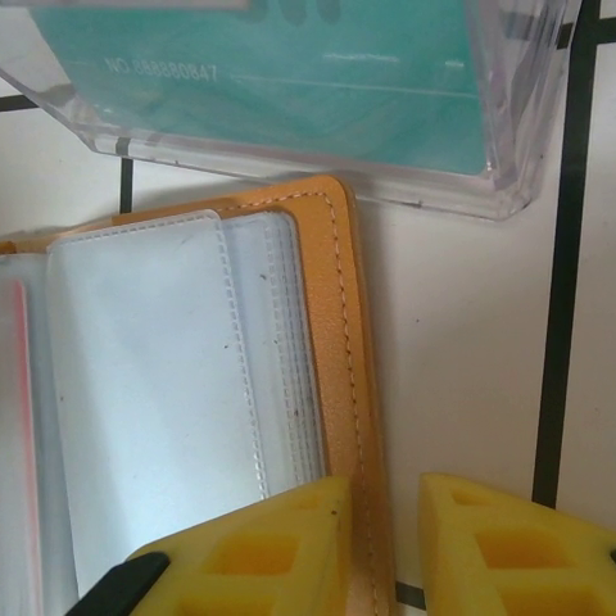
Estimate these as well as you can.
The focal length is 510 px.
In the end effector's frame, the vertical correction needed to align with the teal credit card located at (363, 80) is 3 inches up.
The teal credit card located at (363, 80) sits 3 inches from the gripper's fingertips.
